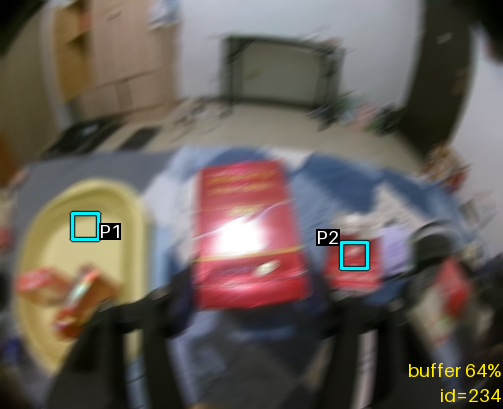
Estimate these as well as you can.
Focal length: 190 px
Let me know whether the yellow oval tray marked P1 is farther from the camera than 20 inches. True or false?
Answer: False.
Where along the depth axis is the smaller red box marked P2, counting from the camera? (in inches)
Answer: 6.7
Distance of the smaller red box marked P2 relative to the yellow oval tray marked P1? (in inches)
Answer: 14.3
